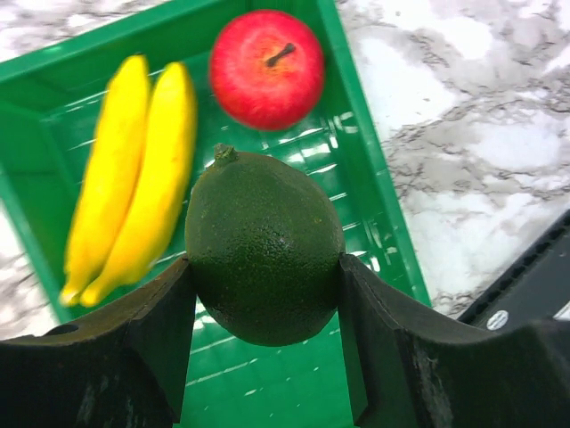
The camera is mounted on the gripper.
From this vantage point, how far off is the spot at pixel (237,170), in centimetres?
approx. 12.5cm
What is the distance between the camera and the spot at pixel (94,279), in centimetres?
approx. 23.7cm
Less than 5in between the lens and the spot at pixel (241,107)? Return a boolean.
false
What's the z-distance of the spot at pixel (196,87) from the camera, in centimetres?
approx. 27.6cm
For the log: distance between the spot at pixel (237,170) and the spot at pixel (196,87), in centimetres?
approx. 18.1cm
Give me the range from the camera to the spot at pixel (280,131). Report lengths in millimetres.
approx. 282mm
